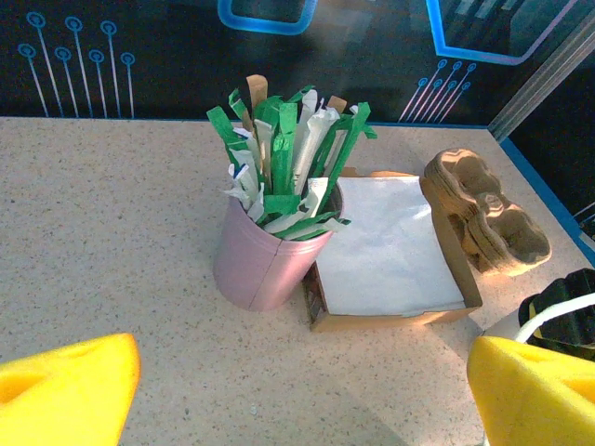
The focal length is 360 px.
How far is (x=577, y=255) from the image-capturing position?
64.6 cm

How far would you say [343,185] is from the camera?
0.514 m

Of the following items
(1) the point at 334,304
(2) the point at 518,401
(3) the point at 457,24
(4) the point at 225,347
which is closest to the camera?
(2) the point at 518,401

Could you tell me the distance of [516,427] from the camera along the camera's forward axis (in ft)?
0.242

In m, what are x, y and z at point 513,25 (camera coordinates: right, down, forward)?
(0.376, -0.342, 0.622)

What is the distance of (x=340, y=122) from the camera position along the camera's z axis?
0.308m

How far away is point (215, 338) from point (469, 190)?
46.1 cm

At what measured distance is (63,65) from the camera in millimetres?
456

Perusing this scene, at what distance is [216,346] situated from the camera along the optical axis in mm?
382

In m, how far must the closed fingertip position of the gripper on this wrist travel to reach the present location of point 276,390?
0.315

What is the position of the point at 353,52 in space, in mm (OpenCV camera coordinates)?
(90, -271, 573)

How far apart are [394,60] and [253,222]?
0.466 metres

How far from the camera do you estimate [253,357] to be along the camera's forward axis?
1.269 feet

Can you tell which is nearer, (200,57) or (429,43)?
(200,57)

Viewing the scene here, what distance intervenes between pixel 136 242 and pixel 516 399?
16.56 inches

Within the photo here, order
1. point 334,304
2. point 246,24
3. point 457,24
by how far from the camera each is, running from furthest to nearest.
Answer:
point 457,24 > point 246,24 > point 334,304

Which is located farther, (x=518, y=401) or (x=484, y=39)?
(x=484, y=39)

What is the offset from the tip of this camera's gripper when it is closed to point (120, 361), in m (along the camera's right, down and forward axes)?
(-0.043, -0.001, -0.008)

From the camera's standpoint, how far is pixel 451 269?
1.634 feet

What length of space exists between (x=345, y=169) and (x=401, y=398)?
0.989 feet

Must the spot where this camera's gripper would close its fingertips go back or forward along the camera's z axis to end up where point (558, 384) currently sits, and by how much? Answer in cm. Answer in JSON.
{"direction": "back", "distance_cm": 2.8}

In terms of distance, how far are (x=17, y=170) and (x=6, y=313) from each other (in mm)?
184

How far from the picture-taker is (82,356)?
76 mm

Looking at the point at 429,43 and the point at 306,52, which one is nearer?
the point at 306,52

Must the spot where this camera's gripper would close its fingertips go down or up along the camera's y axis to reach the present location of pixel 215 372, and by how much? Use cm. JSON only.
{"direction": "down", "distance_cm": 11.8}

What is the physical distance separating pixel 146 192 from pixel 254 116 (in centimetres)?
25.0

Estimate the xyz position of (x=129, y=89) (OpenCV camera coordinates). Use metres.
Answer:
(-0.239, -0.189, 0.511)
